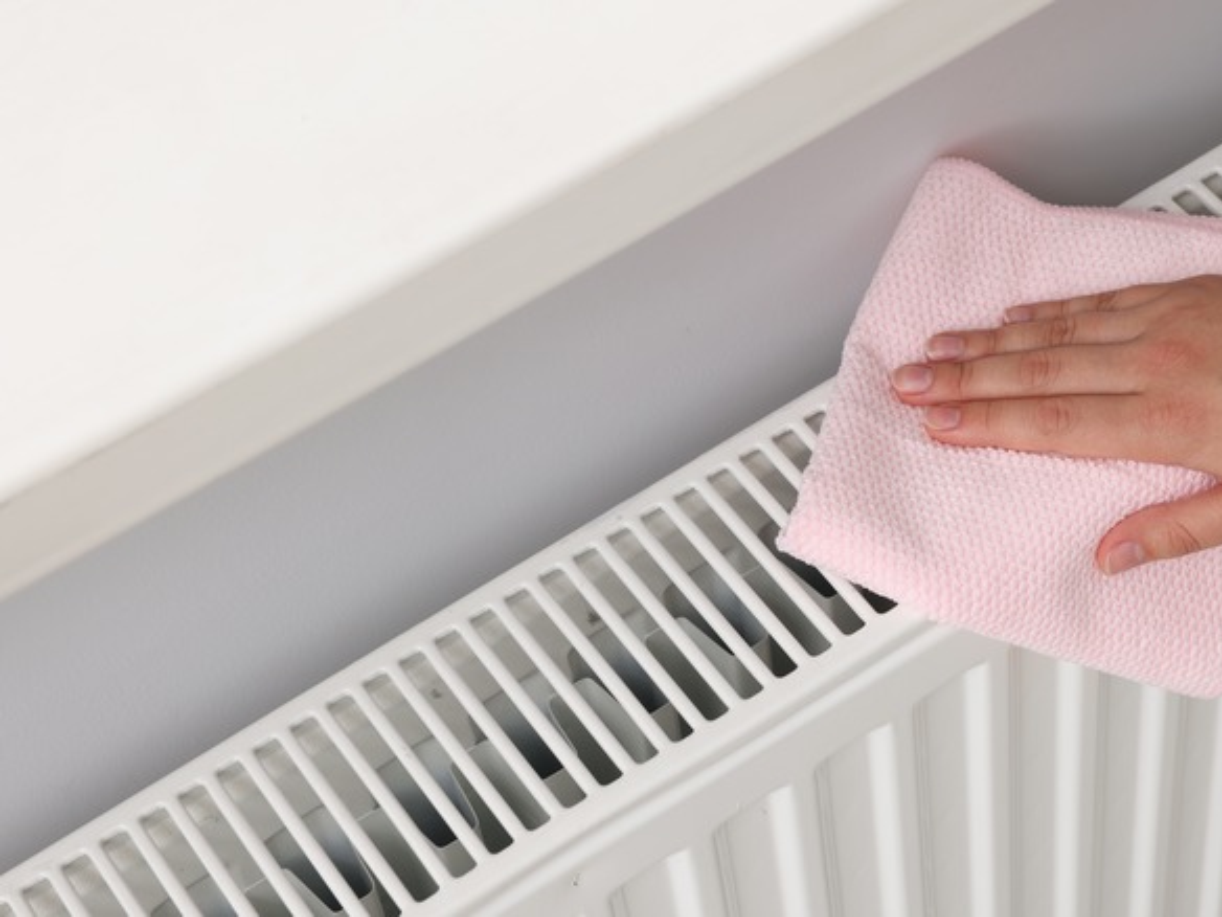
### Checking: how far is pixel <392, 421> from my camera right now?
It's 98.7 centimetres away.

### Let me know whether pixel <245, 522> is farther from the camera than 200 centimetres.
No.

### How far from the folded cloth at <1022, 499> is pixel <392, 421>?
Approximately 19.5 centimetres.

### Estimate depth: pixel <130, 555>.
Approximately 96.3 centimetres.

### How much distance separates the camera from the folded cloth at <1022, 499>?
The depth is 98.2 centimetres.

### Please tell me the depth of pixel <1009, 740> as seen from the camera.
It's 107.7 centimetres away.

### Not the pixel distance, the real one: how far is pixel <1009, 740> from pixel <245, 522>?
Around 27.0 centimetres.

